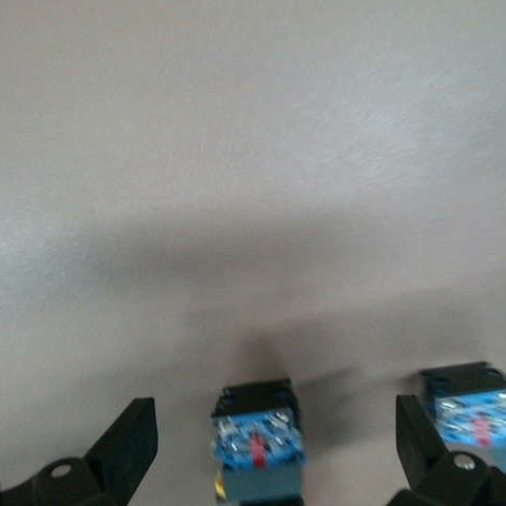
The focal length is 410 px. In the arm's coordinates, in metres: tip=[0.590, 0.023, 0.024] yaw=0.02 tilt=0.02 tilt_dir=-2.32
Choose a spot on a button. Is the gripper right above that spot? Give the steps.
Button: at (260, 443)
Where the gripper would land: (276, 403)
Error right in the image ≈ -0.005 m
Error up in the image ≈ -0.012 m
Image right, in the arm's axes = (cos(yaw), sin(yaw)) = (cos(0.02), sin(0.02)) = (1.000, 0.020)
Image up, in the arm's axes = (-sin(yaw), cos(yaw)) = (-0.020, 1.000)
Move = error right · image right + error up · image up = -0.005 · (1.000, 0.020) + (-0.012) · (-0.020, 1.000) = (-0.005, -0.012) m
New position = tip + move = (0.590, 0.023) + (-0.005, -0.012) = (0.585, 0.011) m
Length of the move = √((-0.005)² + (-0.012)²) = 0.013 m
Lined up (within 0.02 m)? 0.013 < 0.02, so yes
